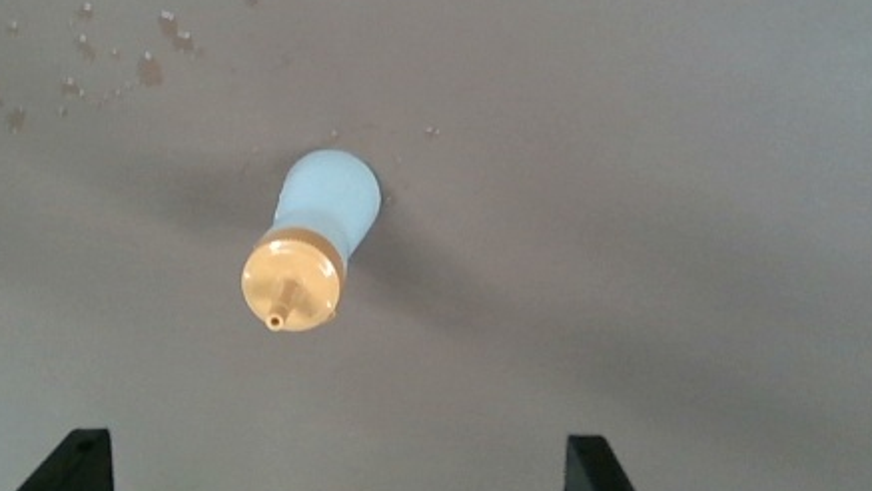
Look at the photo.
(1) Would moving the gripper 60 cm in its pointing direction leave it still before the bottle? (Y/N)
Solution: N.
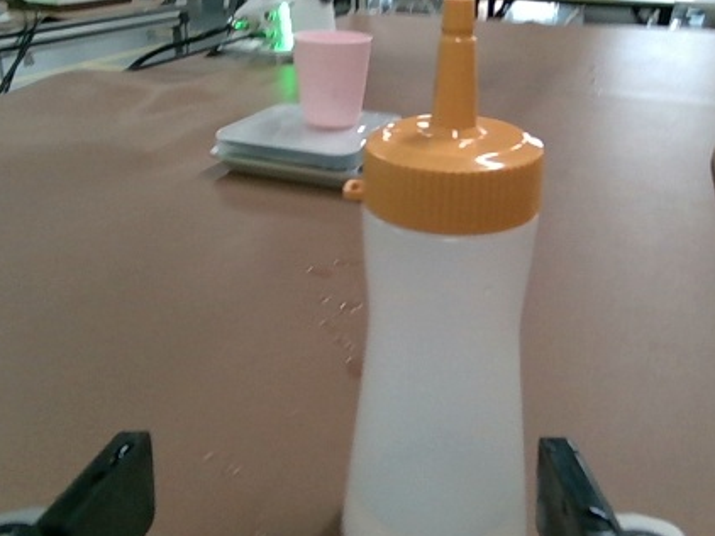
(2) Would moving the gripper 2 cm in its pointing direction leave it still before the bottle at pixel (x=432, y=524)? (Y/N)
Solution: Y.
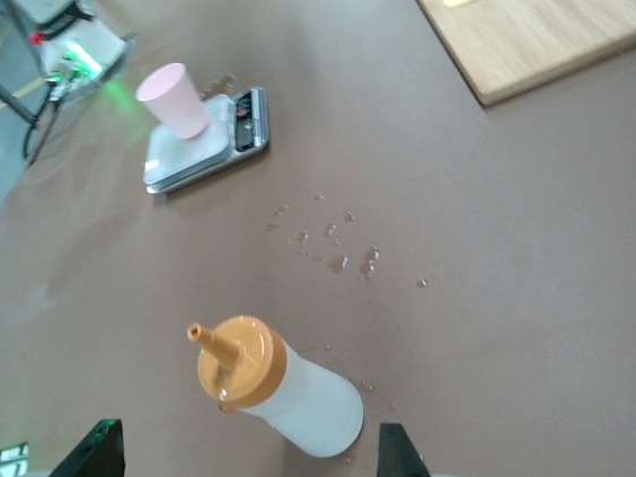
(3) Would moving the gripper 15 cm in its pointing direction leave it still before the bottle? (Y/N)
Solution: N.
